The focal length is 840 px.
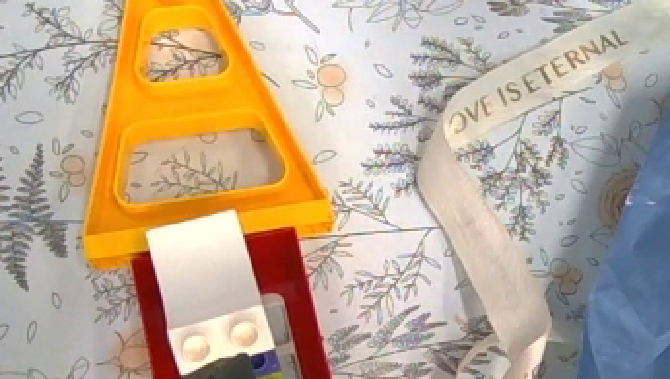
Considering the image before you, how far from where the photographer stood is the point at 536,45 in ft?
1.341

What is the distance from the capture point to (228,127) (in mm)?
375

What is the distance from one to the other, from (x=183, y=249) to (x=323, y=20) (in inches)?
5.83

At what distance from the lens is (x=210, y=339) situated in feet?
0.922

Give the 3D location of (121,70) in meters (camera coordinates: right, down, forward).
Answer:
(-0.086, -0.048, 0.374)

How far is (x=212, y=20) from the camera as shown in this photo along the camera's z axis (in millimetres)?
388

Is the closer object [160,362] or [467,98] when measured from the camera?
[160,362]

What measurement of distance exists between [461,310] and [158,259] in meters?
0.136

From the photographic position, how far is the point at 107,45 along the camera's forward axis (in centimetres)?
39.4

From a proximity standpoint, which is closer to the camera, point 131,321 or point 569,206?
point 131,321

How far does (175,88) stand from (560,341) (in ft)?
0.652

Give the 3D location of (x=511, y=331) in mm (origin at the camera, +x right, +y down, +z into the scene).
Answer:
(77, 62, 356)

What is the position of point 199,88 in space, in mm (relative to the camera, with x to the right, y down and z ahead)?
(-54, -41, 369)

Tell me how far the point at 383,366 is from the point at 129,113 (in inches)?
5.83

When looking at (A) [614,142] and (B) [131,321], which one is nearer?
(B) [131,321]

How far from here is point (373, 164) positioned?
385mm

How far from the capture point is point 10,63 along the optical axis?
0.389 metres

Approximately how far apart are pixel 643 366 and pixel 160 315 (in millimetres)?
199

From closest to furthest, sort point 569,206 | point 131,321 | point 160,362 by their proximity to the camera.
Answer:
point 160,362
point 131,321
point 569,206

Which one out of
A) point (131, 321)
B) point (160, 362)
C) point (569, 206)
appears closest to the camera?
point (160, 362)

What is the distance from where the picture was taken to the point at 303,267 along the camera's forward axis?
33.7cm

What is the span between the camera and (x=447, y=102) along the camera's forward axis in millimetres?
397

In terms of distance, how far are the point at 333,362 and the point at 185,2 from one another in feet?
0.555
